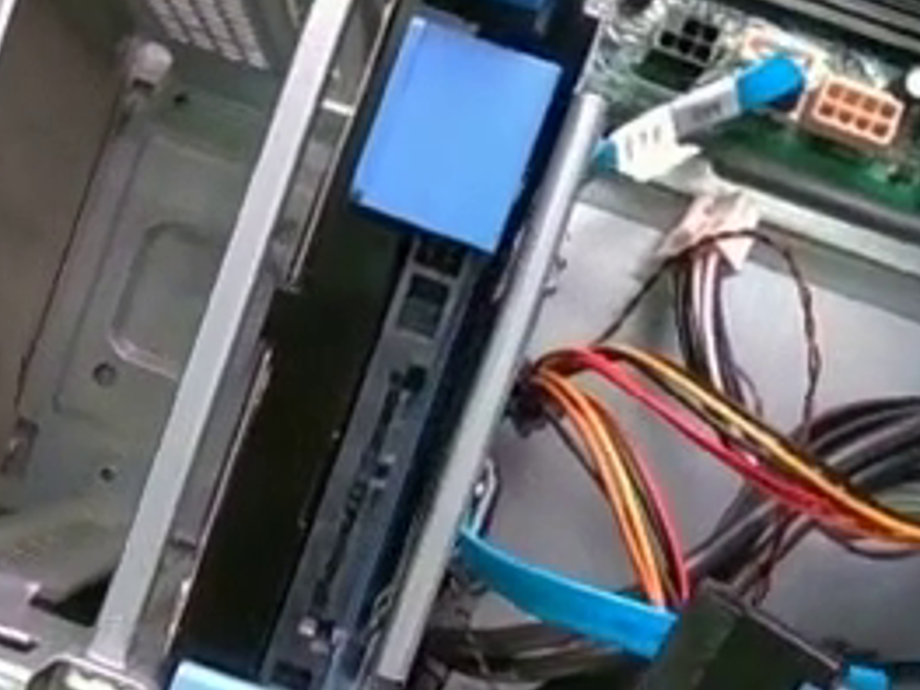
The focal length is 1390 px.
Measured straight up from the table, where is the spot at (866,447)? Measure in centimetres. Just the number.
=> 5.1
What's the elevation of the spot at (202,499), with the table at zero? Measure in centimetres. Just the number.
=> 15.0
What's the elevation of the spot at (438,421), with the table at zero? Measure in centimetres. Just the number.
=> 14.7
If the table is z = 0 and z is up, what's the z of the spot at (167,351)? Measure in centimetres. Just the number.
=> 0.0
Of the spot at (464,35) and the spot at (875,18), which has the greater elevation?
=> spot at (464,35)
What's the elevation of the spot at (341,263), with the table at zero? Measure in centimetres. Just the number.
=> 15.1
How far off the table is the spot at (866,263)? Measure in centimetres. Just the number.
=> 0.0
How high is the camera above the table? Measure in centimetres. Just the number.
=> 34.5
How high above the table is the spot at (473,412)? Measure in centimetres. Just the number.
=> 14.5
